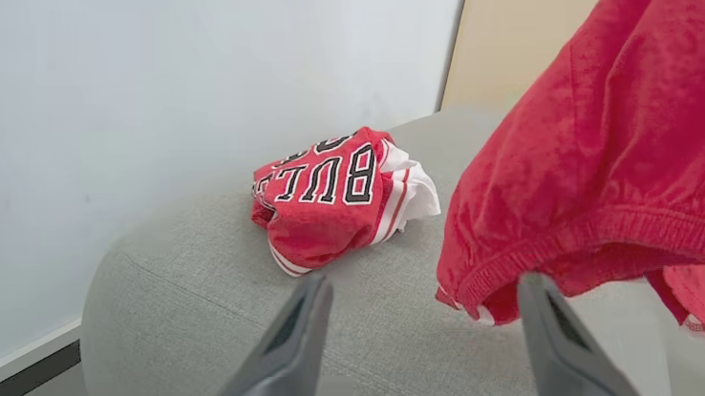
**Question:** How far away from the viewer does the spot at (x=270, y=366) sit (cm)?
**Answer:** Depth: 7.8 cm.

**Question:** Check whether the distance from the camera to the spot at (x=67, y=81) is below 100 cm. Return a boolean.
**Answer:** true

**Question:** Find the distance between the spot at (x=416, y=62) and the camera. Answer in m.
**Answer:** Maybe 1.303 m.

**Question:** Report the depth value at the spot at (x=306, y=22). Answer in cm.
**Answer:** Maybe 90.5 cm.

